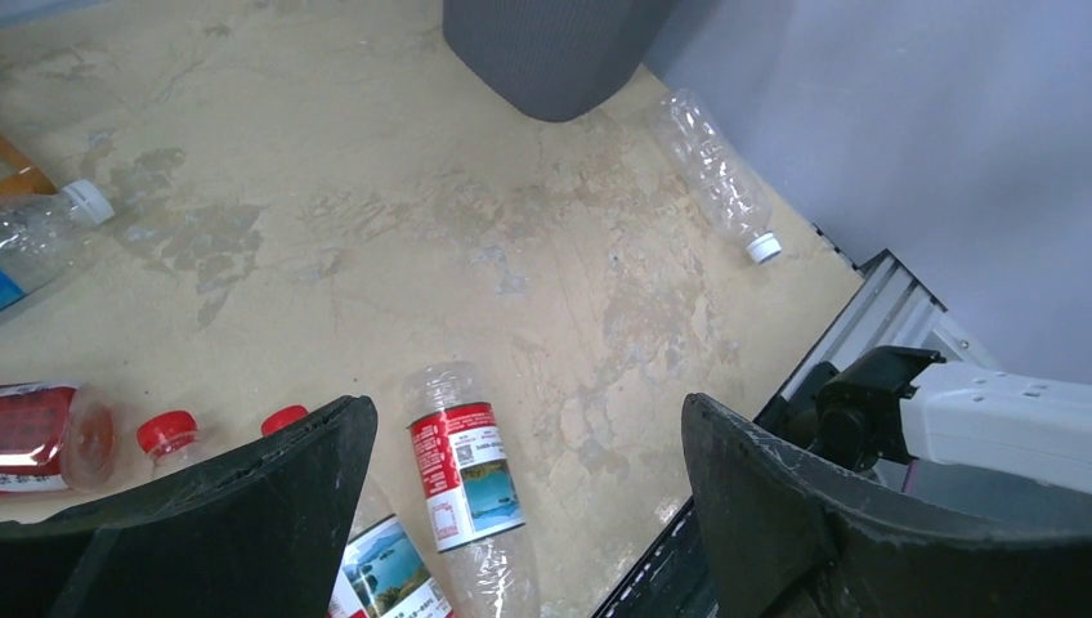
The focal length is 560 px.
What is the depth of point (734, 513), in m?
0.106
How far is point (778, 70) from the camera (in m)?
0.646
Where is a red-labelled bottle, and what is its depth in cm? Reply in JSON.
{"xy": [54, 412], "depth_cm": 32.1}
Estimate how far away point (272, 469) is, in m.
0.092
